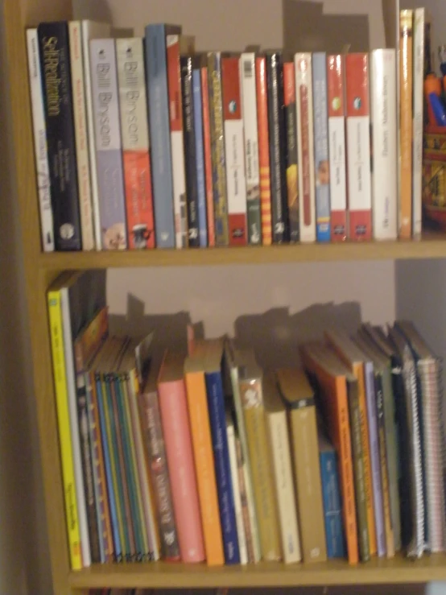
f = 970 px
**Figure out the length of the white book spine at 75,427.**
10.6 inches

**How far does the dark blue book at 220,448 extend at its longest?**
8.5 inches

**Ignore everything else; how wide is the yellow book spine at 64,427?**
0.4 inches

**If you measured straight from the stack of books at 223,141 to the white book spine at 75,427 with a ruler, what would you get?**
12.1 inches

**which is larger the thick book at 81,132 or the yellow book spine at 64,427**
The yellow book spine

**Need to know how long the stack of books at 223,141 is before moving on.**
13.8 inches

